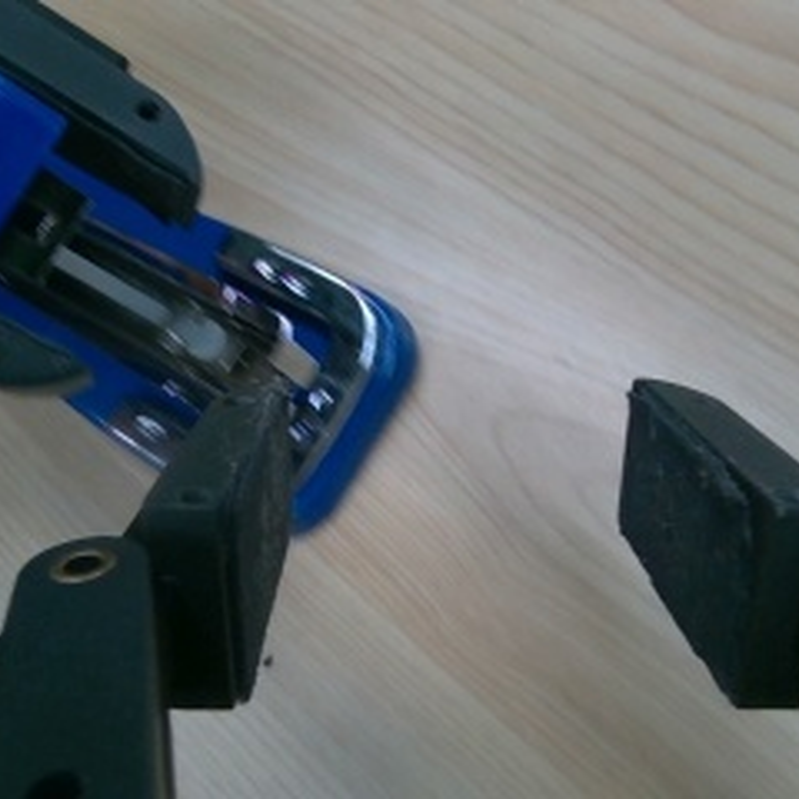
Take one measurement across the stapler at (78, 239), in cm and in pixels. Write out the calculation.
Actual span: about 4.5 cm
Edges: (11, 385), (148, 89)
Span in the image = sqrt((148 - 11)^2 + (385 - 89)^2) = 326 px
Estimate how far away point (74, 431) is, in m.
0.176
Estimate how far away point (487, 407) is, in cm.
15.7
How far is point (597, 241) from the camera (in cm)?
16.4
